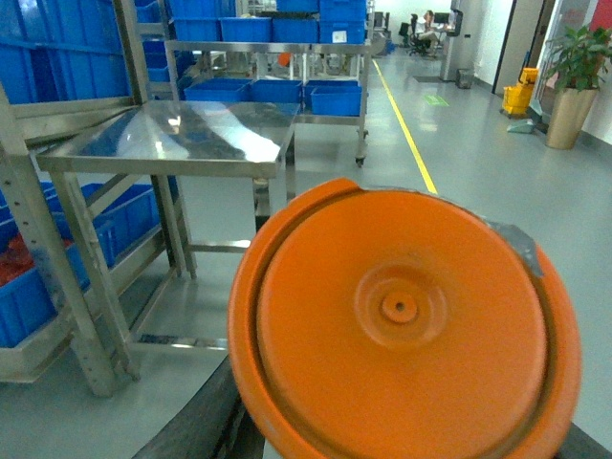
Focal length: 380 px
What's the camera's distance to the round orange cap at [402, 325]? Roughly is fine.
I'd estimate 68mm.

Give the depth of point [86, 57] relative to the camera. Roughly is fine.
1135mm or so.

